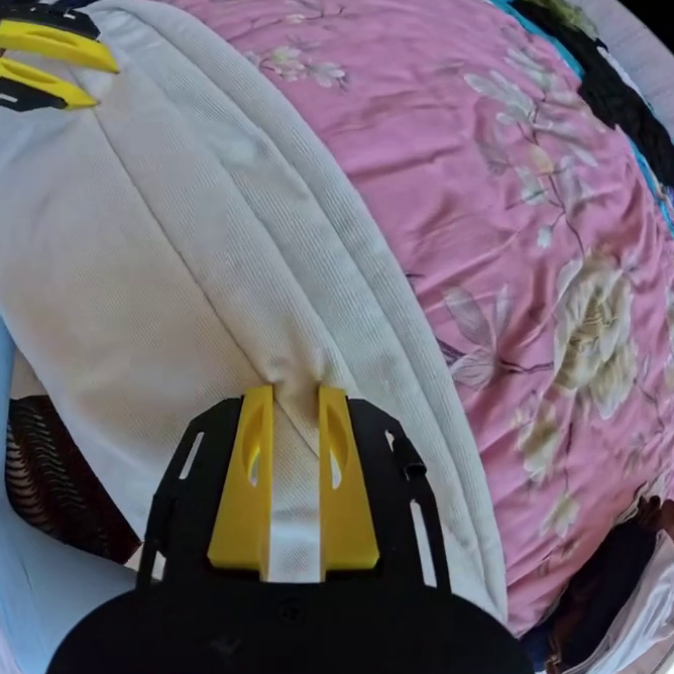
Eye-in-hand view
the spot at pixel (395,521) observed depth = 0.06 m.
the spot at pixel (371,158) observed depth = 0.21 m.
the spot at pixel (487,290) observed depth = 0.22 m.
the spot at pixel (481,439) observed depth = 0.22 m.
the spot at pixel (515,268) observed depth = 0.23 m.
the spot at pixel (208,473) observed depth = 0.07 m.
